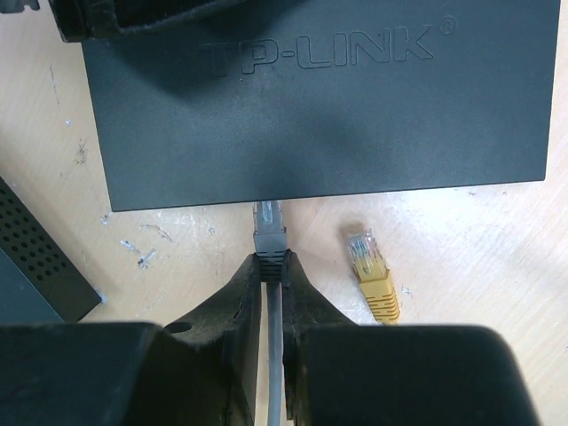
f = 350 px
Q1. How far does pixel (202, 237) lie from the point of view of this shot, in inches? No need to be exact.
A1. Depth: 6 in.

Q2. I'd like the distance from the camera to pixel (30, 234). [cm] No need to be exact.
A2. Roughly 15 cm.

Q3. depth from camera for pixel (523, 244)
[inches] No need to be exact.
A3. The depth is 6 in.

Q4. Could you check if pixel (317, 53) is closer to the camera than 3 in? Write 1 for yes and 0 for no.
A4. 0

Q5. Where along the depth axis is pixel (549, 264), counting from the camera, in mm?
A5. Estimated at 162 mm.

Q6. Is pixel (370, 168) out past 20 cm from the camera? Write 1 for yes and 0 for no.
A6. 0

